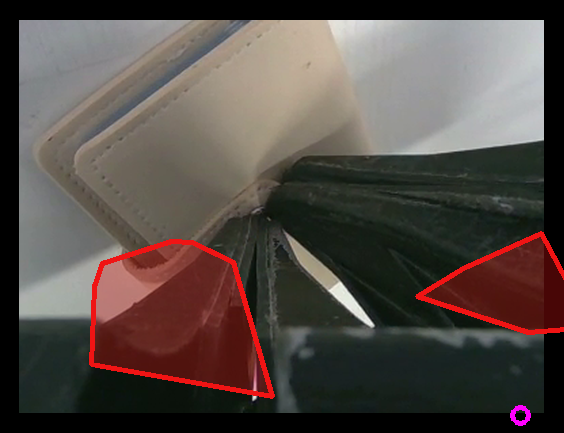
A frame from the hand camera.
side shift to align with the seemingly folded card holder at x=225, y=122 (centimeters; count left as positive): 0.7
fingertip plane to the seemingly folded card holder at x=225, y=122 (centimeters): 1.0
